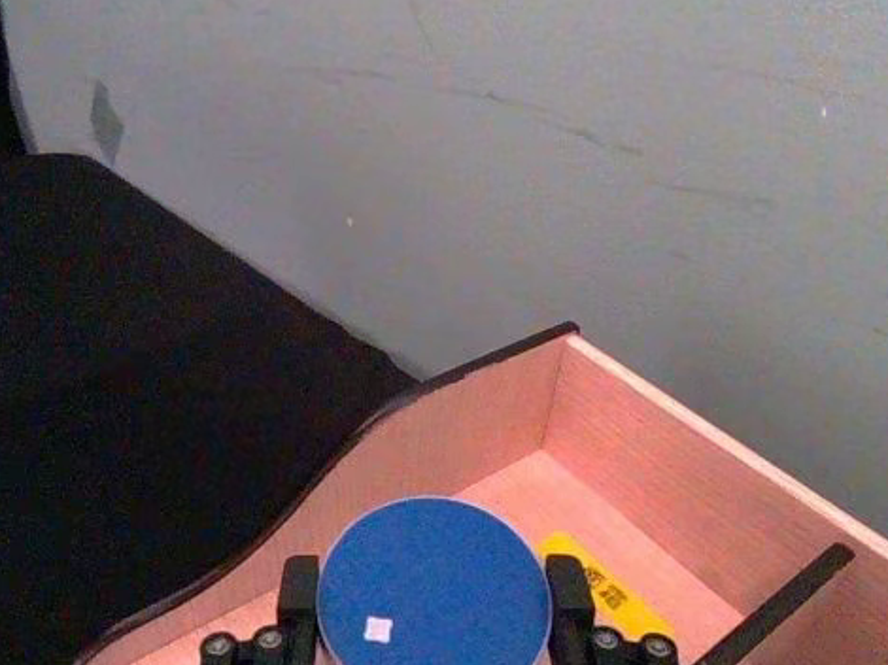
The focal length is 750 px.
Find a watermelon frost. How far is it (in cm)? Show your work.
Position in the image: (426, 609)
Edge pixels: (326, 656), (538, 563)
Span in the image = √((538 − 326)² + (656 − 563)²) = 232 px
Real span ≈ 4.6 cm
Distance = focal length × real span / span in the image = 750 × 4.6 / 232 = 14.9 cm
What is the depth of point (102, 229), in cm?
60.2
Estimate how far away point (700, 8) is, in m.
0.257
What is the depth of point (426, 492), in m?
0.259
